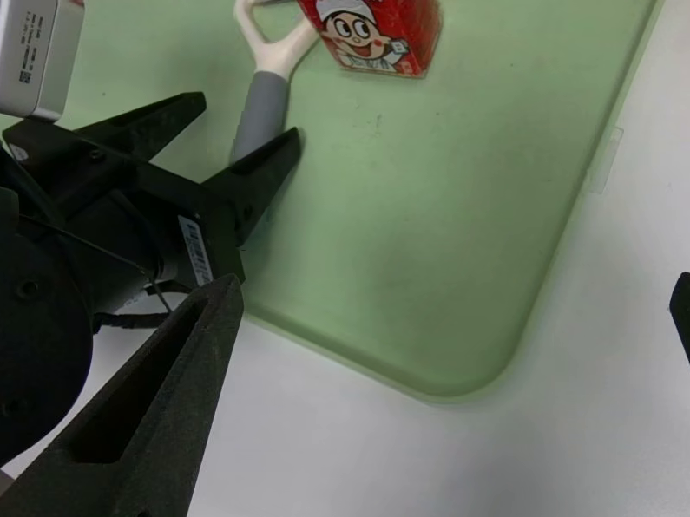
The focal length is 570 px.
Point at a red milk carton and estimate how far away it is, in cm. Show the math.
Pixel: (380, 33)
Endpoints: (323, 38), (437, 38)
Apparent span = 437 - 323 = 114 px
True span ~ 5.3 cm
Depth = focal length * true span / apparent span = 570 * 5.3 / 114 = 26.5 cm
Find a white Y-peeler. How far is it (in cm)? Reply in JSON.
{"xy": [280, 55], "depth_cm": 28.8}
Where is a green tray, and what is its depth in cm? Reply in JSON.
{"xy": [399, 252], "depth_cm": 26.4}
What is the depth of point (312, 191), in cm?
28.3
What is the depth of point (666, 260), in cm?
22.9
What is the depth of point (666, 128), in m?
0.236
